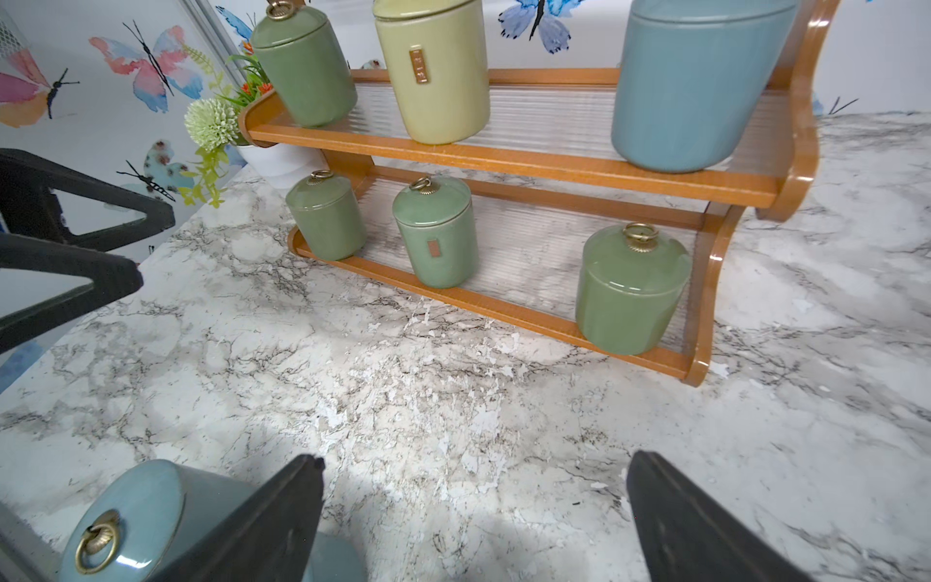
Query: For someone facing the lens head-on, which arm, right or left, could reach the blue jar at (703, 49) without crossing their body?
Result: left
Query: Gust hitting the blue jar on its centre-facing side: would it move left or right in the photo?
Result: right
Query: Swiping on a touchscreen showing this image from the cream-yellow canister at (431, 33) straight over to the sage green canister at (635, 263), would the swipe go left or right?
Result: right
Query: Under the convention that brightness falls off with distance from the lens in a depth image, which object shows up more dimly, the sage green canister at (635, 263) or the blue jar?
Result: the sage green canister
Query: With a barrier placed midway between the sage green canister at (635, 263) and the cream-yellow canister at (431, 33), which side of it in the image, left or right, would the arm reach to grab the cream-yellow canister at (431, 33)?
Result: left
